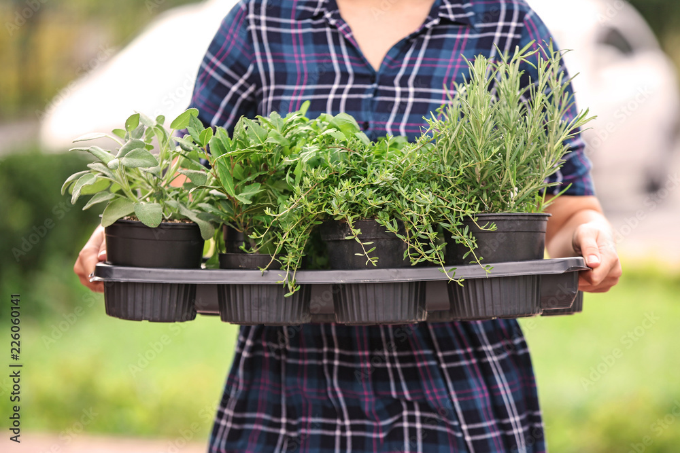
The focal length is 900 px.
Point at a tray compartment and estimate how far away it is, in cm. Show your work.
Position in the image: (491, 299)
Opposite edges: (430, 312), (539, 291)
Span in pixels = sqrt((539 - 430)^2 + (312 - 291)^2) = 111 px
True span ≈ 10.5 cm
Distance = focal length * true span / span in pixels = 900 * 10.5 / 111 = 85.1 cm
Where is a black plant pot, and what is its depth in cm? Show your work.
Position in the image: (498, 250)
Opposite edges: (469, 319), (528, 214)
Span in pixels = sqrt((528 - 469)^2 + (319 - 214)^2) = 120 px
True span ≈ 11.4 cm
Distance = focal length * true span / span in pixels = 900 * 11.4 / 120 = 85.5 cm
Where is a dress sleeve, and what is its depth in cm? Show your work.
Position in the image: (576, 143)
Opposite edges: (529, 11), (581, 193)
Span in pixels = sqrt((581 - 529)^2 + (193 - 11)^2) = 189 px
True span ≈ 22.2 cm
Distance = focal length * true span / span in pixels = 900 * 22.2 / 189 = 105.7 cm
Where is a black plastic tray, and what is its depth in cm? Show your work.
Position in the image: (371, 291)
Opposite edges: (92, 278), (575, 291)
Span in pixels = sqrt((575 - 92)^2 + (291 - 278)^2) = 483 px
True span ≈ 46.6 cm
Distance = focal length * true span / span in pixels = 900 * 46.6 / 483 = 86.8 cm
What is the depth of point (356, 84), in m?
1.074
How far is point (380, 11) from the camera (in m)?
1.112
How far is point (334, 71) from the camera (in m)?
1.081
